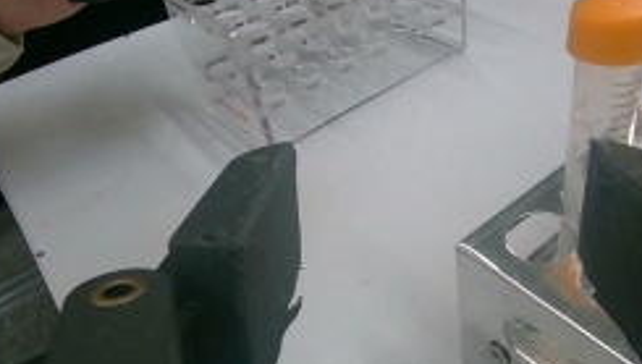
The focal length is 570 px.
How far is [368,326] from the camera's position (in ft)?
0.73

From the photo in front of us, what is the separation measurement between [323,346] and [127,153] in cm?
18.8

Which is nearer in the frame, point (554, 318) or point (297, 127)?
point (554, 318)

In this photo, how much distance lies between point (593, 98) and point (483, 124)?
0.585ft

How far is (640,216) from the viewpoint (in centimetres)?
7.8

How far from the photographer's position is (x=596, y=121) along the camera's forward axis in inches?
5.28

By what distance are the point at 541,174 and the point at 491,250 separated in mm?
139

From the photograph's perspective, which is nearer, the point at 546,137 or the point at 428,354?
the point at 428,354

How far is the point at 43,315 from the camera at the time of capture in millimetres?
1225

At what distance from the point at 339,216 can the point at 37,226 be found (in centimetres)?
15.7

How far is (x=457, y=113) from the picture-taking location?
31.9 centimetres

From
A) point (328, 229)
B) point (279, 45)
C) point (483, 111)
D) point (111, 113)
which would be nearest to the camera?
point (328, 229)

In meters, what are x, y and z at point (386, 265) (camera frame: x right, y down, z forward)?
(0.029, 0.036, 0.245)

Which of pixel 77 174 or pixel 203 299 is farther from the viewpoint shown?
pixel 77 174

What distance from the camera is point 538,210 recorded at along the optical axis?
153mm

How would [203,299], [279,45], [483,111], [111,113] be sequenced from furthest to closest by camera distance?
1. [111,113]
2. [483,111]
3. [279,45]
4. [203,299]

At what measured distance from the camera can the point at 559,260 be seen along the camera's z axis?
0.14m

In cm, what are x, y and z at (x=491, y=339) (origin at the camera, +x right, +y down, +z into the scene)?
(5.0, 4.6, 16.2)

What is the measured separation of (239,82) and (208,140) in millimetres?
62

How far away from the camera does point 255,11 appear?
30.3 centimetres

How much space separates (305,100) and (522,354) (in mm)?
199

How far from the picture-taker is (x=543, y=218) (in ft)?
0.51

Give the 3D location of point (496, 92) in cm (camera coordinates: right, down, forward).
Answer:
(10.4, -5.3, 32.9)
